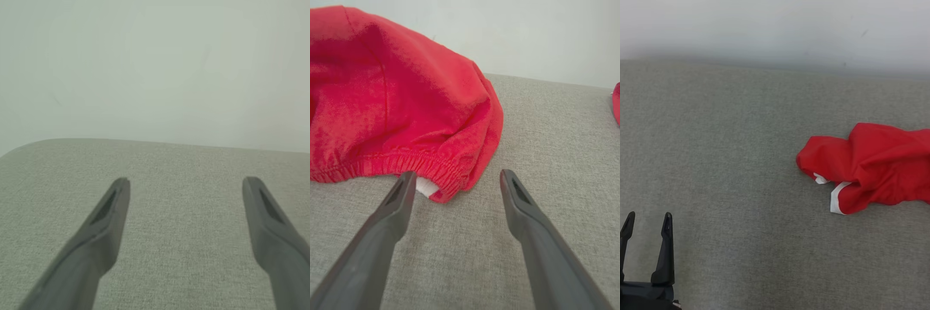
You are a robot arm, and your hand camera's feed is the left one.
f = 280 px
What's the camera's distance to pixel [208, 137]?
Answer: 0.623 metres.
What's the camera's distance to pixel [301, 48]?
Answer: 0.531 metres.
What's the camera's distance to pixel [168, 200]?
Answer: 0.312 metres.
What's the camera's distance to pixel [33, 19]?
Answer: 0.580 metres.
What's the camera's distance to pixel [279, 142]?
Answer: 0.606 metres.
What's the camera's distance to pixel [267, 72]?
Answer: 0.555 metres.
